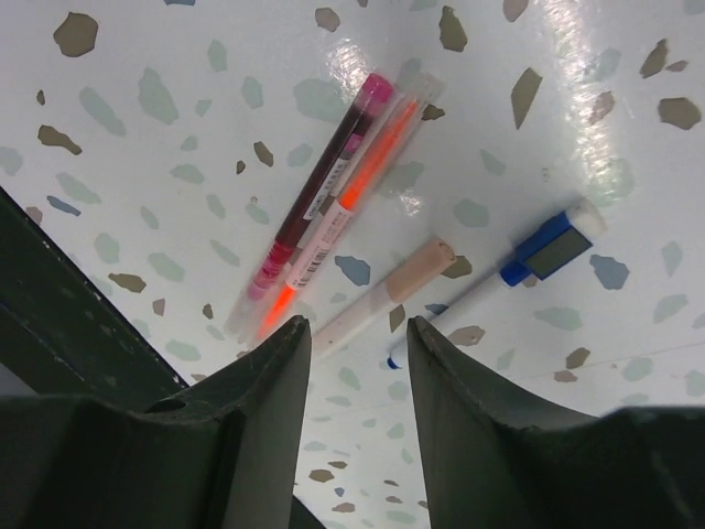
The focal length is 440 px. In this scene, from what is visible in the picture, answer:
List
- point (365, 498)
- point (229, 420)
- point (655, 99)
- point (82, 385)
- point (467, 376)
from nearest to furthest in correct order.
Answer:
point (229, 420), point (467, 376), point (655, 99), point (82, 385), point (365, 498)

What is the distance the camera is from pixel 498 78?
0.138m

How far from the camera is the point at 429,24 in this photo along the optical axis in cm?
13.3

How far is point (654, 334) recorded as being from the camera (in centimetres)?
18.1

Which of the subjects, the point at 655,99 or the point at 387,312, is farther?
the point at 387,312

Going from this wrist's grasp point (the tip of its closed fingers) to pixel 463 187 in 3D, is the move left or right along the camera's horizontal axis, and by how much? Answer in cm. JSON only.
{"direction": "right", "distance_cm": 3.9}

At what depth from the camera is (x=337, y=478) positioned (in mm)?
292

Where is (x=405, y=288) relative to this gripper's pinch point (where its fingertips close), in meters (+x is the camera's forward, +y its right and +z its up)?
(0.031, 0.020, 0.011)

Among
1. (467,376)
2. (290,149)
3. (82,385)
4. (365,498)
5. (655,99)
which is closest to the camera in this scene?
(467,376)

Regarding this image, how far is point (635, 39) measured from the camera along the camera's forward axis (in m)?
0.125

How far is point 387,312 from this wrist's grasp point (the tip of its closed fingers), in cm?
4.7

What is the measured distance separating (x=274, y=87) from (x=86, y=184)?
104 mm

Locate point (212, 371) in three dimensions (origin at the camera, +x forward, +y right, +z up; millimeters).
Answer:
(252, -87, -59)

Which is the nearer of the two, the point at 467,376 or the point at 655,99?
the point at 467,376

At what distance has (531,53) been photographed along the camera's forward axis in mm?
132

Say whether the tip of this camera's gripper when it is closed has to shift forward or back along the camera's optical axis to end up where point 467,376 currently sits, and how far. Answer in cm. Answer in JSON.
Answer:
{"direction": "back", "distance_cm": 5.8}

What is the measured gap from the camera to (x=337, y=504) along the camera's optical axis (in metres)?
0.312

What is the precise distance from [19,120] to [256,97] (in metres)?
0.109

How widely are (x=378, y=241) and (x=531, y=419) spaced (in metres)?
0.123

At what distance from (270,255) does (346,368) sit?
7.9cm

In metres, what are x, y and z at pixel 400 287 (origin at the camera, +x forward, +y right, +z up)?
(0.182, 0.016, -0.007)

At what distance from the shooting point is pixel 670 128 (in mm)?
137

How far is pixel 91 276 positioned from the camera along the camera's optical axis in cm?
22.5

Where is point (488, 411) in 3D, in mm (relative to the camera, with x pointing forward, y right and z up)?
(70, 21, -23)

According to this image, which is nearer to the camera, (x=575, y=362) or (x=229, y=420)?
(x=229, y=420)

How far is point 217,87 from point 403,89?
0.068m

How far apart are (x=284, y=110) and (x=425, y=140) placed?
0.052 m
